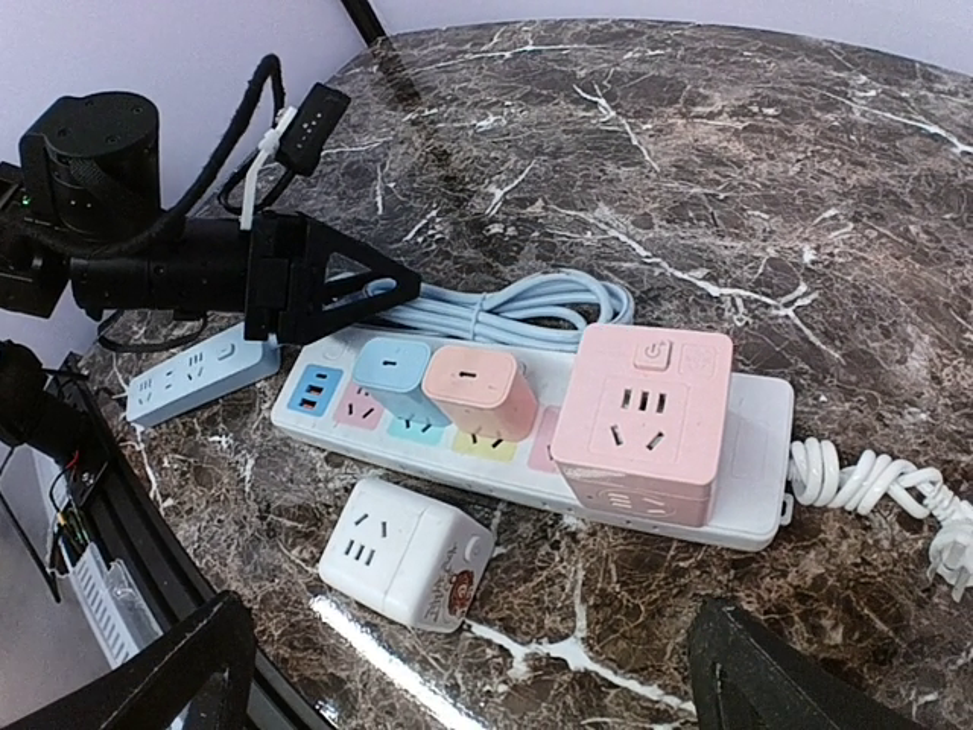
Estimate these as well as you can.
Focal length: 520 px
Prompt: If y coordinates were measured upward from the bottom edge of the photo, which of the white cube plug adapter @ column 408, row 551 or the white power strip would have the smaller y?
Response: The white cube plug adapter.

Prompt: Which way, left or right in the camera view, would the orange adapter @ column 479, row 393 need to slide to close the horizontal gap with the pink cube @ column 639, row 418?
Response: Right.

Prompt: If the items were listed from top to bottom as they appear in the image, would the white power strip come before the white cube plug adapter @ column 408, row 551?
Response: Yes.

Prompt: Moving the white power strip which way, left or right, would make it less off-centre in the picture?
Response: Left.

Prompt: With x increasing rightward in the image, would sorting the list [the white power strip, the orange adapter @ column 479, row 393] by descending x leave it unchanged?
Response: Yes.

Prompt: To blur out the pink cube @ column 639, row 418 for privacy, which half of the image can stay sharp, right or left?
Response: Left.

